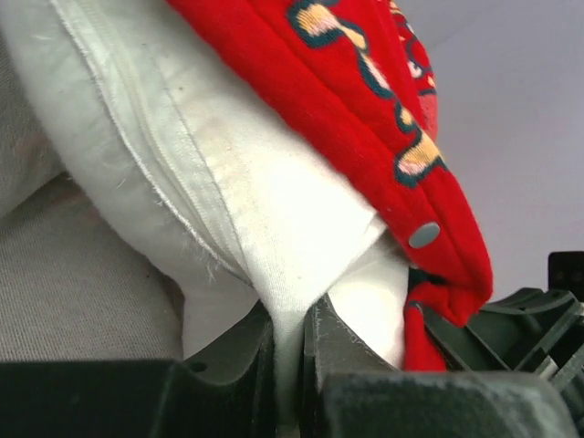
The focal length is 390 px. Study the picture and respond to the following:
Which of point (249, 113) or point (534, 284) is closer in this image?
point (249, 113)

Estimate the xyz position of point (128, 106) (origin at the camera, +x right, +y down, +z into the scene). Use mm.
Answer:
(-48, -33, 118)

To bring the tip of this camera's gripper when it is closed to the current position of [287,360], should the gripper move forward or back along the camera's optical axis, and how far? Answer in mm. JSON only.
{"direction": "back", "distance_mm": 44}

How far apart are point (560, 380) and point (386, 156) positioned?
224 mm

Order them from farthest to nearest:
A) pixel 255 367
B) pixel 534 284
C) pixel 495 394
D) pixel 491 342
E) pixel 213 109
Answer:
pixel 534 284, pixel 491 342, pixel 213 109, pixel 255 367, pixel 495 394

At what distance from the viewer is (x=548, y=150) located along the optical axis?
66.5 cm

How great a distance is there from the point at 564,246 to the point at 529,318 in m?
0.473

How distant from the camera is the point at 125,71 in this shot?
119 mm

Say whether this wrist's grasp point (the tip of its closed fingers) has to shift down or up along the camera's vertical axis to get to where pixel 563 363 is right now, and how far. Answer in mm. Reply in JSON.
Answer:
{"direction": "down", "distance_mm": 72}

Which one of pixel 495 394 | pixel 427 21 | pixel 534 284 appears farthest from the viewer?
pixel 427 21

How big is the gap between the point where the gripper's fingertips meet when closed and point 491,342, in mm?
191

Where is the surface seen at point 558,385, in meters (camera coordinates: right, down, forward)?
(0.176, 0.110, 0.242)

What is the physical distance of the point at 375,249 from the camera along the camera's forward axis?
0.148 m

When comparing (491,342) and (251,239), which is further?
(491,342)

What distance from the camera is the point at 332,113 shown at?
4.86 inches

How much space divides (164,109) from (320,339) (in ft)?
0.264

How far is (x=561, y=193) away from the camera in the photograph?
0.644 metres

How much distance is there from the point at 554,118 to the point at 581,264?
49.1 centimetres

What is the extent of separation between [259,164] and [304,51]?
0.037 m

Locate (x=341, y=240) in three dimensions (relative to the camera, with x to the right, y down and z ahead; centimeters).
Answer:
(1.6, 0.7, 12.8)

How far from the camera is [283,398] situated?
0.336 feet

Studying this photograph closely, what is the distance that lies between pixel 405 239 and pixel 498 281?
67.7 centimetres

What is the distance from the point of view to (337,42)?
0.123m

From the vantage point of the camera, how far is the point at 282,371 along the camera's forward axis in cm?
10.1

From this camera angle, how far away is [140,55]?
12.0 cm

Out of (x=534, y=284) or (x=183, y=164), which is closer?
(x=183, y=164)

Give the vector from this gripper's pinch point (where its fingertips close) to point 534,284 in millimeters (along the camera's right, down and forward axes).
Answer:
(429, 91, 515)
